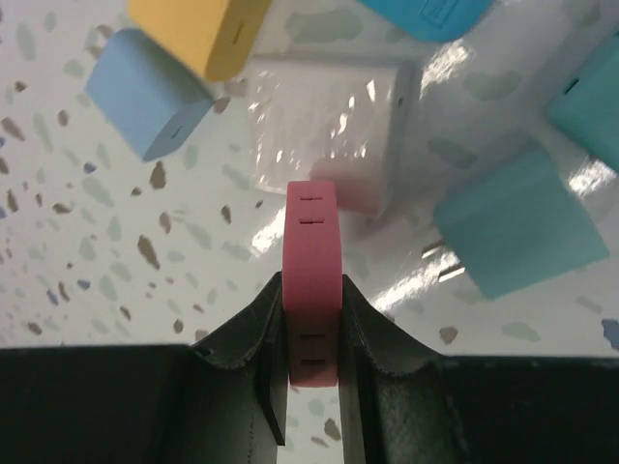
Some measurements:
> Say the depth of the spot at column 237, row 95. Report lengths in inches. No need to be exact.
7 inches
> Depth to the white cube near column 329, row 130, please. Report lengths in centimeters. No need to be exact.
13 centimeters
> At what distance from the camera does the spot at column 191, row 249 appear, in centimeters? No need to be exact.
23 centimeters
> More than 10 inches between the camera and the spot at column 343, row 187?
No
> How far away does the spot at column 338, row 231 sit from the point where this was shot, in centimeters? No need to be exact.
12 centimeters
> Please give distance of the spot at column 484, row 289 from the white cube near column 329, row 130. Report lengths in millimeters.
81 millimeters
